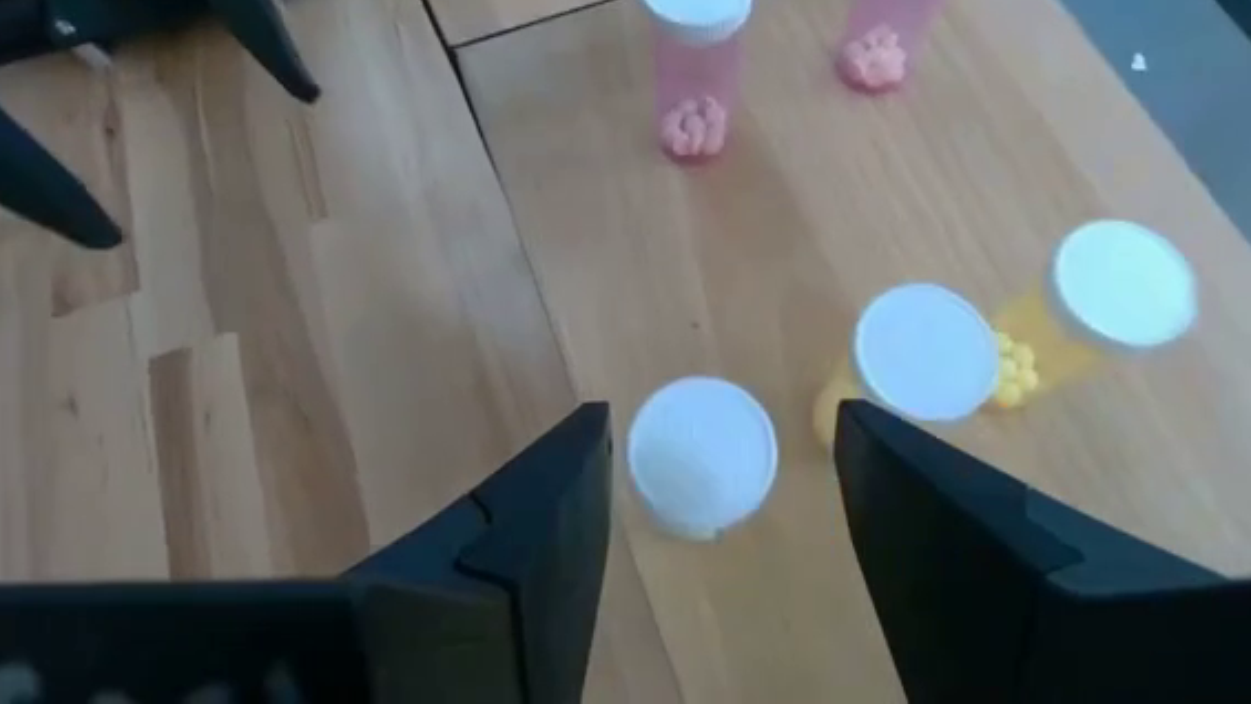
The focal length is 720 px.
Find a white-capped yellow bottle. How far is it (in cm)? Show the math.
Location: (1112, 306)
Edge pixels: (1056, 248), (1102, 359)
Apparent size = sqrt((1102 - 1056)^2 + (359 - 248)^2) = 120 px
Physical size ≈ 2.2 cm
Depth = focal length * physical size / apparent size = 720 * 2.2 / 120 = 13.2 cm
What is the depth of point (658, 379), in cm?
19.4
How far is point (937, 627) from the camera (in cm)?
7.6
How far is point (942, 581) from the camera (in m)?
0.07
